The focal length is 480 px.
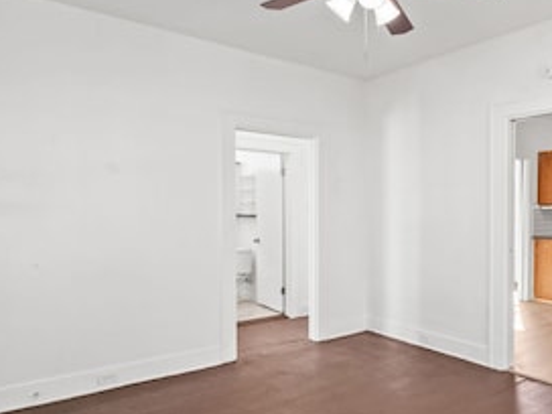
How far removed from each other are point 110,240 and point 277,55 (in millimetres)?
2040

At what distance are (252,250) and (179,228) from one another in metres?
3.26

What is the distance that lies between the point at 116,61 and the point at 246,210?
3.78 metres

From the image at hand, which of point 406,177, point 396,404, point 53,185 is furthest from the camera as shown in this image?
point 406,177

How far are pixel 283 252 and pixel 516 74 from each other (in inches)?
141

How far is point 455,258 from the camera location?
3.94 meters

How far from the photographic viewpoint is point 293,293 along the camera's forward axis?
6011 millimetres

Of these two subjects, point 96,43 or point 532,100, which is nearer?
point 532,100

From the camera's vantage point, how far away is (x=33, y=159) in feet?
12.3

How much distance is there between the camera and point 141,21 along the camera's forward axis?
3978 mm

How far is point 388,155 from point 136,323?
8.64ft

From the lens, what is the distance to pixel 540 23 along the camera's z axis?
125 inches

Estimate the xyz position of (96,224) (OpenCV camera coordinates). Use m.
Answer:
(-1.17, 0.12, 3.91)

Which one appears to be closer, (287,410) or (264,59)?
(287,410)

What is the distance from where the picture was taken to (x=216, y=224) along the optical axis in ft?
14.0

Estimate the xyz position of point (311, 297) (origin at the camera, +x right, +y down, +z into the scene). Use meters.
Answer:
(0.42, 0.90, 4.88)

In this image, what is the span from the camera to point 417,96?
4.37 m

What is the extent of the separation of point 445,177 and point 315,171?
1316 mm

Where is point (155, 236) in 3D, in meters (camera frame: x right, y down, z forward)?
(-0.83, 0.23, 4.09)

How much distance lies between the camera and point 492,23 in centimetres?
328

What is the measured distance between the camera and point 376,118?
489cm

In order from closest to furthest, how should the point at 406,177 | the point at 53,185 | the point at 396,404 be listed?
1. the point at 396,404
2. the point at 53,185
3. the point at 406,177

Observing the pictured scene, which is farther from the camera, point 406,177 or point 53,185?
point 406,177
